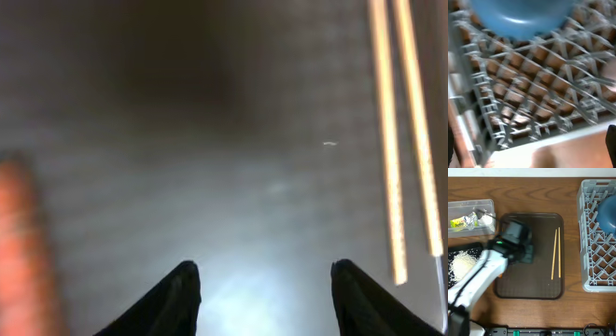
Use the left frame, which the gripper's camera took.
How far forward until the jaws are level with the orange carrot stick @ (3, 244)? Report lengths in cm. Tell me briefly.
5.2 cm from the fingertips.

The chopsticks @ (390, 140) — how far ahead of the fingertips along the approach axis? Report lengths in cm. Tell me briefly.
Roughly 11.9 cm.

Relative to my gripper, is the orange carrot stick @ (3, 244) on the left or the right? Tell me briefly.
Left, as far as I can tell.

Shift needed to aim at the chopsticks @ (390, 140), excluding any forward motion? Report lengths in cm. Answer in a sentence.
It needs 8.3 cm right and 0.0 cm up.

